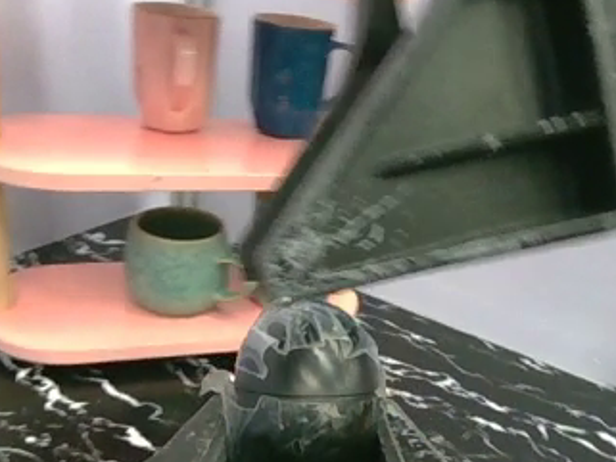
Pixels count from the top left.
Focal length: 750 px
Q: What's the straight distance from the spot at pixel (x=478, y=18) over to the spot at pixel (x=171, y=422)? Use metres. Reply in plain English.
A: The estimated distance from the spot at pixel (x=171, y=422) to the spot at pixel (x=478, y=18) is 0.537 m.
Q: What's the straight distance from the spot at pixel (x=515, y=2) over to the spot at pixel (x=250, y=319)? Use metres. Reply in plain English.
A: The estimated distance from the spot at pixel (x=250, y=319) to the spot at pixel (x=515, y=2) is 0.621 m.
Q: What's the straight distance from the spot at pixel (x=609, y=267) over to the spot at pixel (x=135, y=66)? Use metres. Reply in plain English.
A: The estimated distance from the spot at pixel (x=135, y=66) to the spot at pixel (x=609, y=267) is 0.543 m.
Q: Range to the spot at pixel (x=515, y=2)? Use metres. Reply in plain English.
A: From the viewpoint of this photo, the spot at pixel (x=515, y=2) is 0.173 m away.
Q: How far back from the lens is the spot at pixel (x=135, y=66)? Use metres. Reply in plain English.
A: The spot at pixel (x=135, y=66) appears at a camera distance of 0.732 m.
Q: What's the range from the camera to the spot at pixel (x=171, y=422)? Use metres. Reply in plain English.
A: By my estimate, the spot at pixel (x=171, y=422) is 0.639 m from the camera.
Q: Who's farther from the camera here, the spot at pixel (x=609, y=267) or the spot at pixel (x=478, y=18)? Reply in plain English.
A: Checking the spot at pixel (x=609, y=267) against the spot at pixel (x=478, y=18), the farther from the camera turns out to be the spot at pixel (x=609, y=267).
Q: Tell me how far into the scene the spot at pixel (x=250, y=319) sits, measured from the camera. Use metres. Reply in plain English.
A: By my estimate, the spot at pixel (x=250, y=319) is 0.768 m from the camera.
